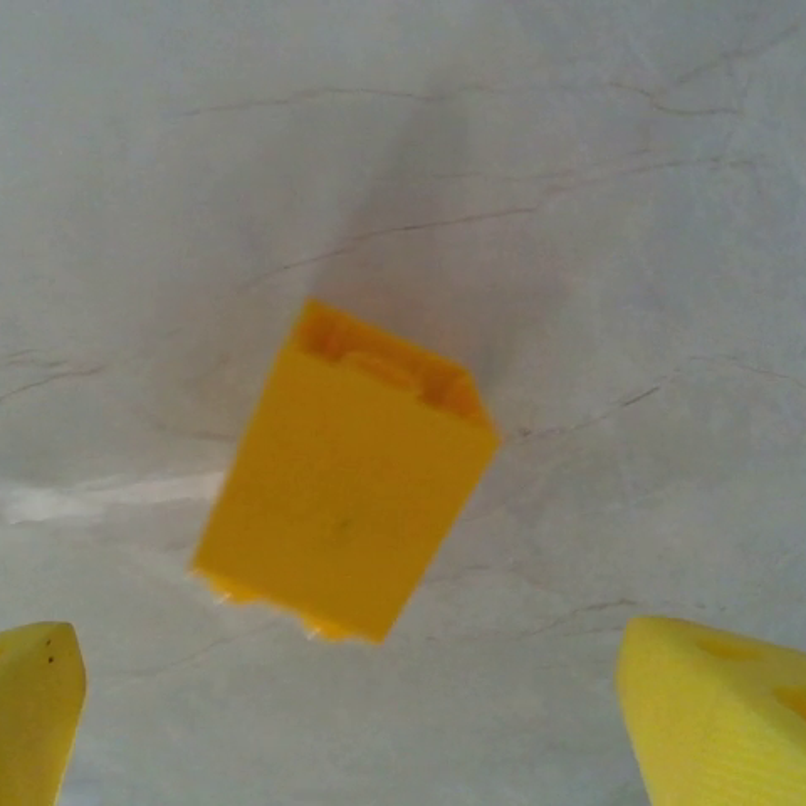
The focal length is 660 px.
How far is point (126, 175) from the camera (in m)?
0.108
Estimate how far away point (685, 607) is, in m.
0.132
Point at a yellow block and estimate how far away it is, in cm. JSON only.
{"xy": [368, 445], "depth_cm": 9.1}
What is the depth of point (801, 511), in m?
0.123
